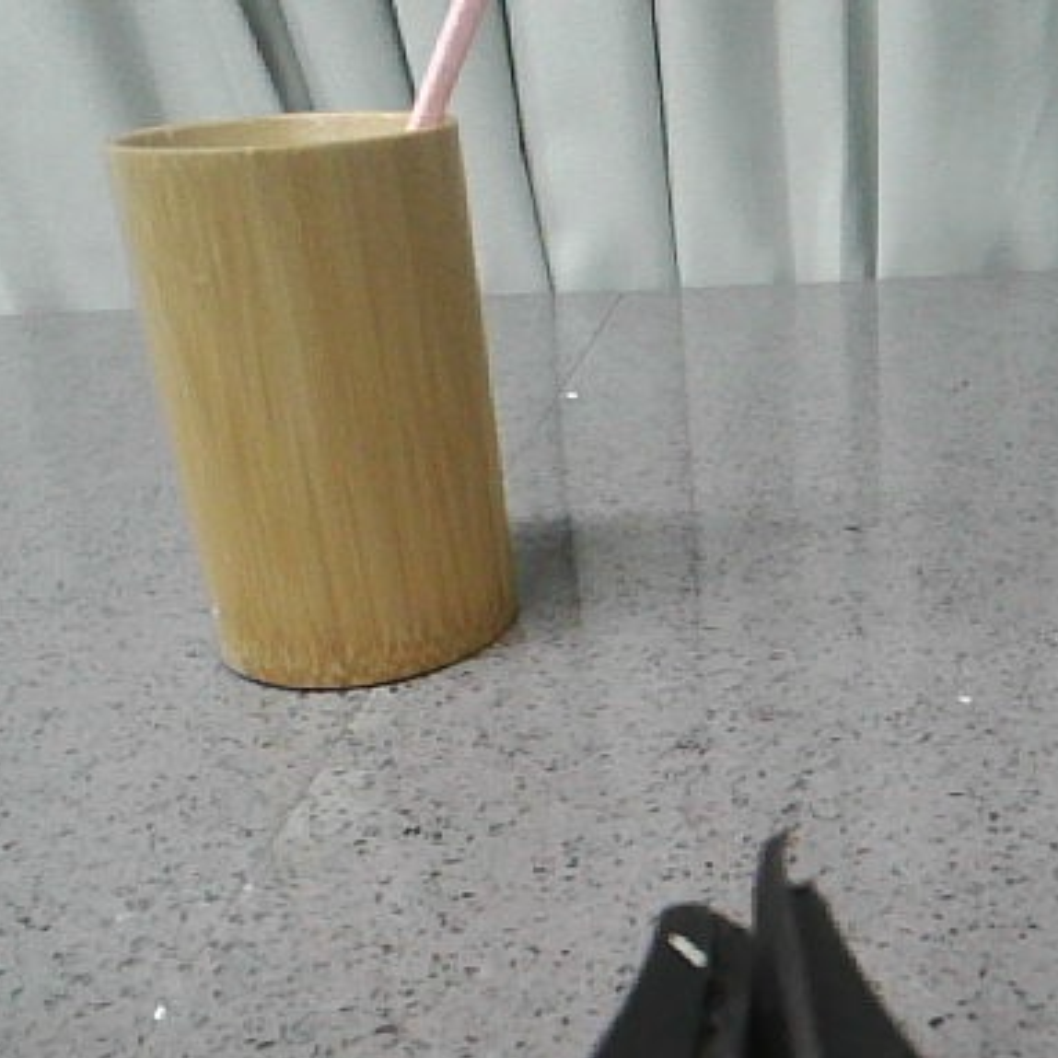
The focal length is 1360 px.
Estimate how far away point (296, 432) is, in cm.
31.4
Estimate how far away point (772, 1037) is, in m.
0.090
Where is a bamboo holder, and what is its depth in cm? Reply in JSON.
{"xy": [296, 241], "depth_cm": 29.7}
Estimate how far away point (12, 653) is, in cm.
37.7
